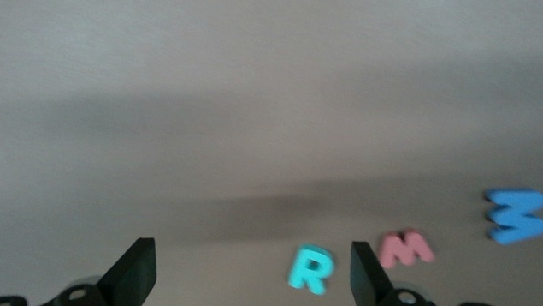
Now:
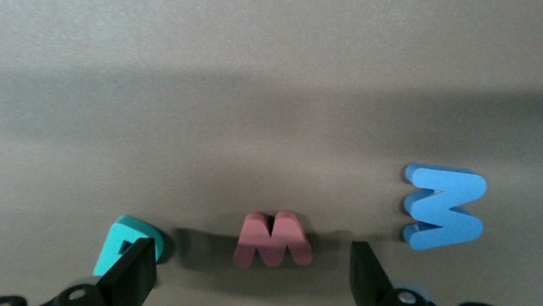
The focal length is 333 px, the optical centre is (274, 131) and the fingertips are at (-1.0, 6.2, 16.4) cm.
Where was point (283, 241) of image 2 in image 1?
[413, 248]
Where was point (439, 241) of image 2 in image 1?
[518, 236]
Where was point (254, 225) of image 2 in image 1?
[392, 239]
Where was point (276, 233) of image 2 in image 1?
[408, 243]
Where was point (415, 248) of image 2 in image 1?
[501, 243]
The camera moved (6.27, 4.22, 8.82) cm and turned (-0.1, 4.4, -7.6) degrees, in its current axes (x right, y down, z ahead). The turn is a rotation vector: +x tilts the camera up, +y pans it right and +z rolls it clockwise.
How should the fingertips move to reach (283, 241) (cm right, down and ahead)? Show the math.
Match in image 1: (413, 248)
Lens distortion: small
Corrected for the turn = (413, 248) rotated by (0.1, -4.4, 7.6) degrees = (368, 259)
Shift in x = 368 − 283 = 85 px
Pixels from centre = 368 − 274 = 94 px
Depth = (focal length × move right − pixels from centre × move ahead) ÷ shift = (333 × 6.27 − 94 × 8.82) ÷ 85 = (2087.91 − 829.08) ÷ 85 = 1258.83 ÷ 85 = 14.8 cm
Right of the camera = (x − centre x) × depth ÷ focal length = (283 − 274) × 14.8 ÷ 333 = 0.4 cm
Down from the camera = (y − centre y) × depth ÷ focal length = (241 − 131) × 14.8 ÷ 333 = 4.9 cm
Offset = (right, down, depth) − fingertips = (0.4, 4.9, 14.8) − (-1.0, 6.2, 16.4) = (1.4, -1.3, -1.6) cm
If I closed now, would that point be between the fingertips? maybe
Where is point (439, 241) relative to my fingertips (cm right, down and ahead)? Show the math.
Match in image 1: (518, 236)
Lens distortion: small, but the point shifts too little to triangulate reliably
Estimated depth ≈ 14.5 cm
Right of the camera = (x − centre x) × depth ÷ focal length = (439 − 274) × 14.5 ÷ 333 = 7.2 cm
Down from the camera = (y − centre y) × depth ÷ focal length = (241 − 131) × 14.5 ÷ 333 = 4.8 cm
Offset = (right, down, depth) − fingertips = (7.2, 4.8, 14.5) − (-1.0, 6.2, 16.4) = (8.2, -1.4, -1.9) cm
If I closed now, would that point be between the fingertips? no
